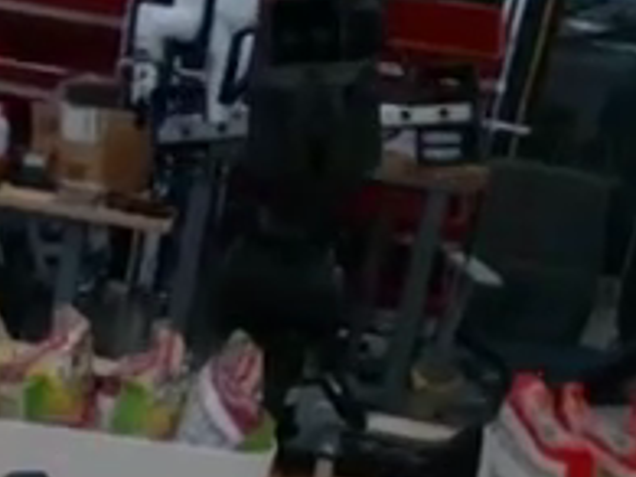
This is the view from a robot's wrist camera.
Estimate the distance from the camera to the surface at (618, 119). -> 4.22 meters
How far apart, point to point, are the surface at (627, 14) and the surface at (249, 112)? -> 4.00 meters
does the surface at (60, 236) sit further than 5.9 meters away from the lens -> no
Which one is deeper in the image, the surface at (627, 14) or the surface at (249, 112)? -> the surface at (627, 14)
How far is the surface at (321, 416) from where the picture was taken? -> 0.77 meters
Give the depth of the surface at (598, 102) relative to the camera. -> 4.22 meters
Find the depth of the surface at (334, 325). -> 0.77 meters
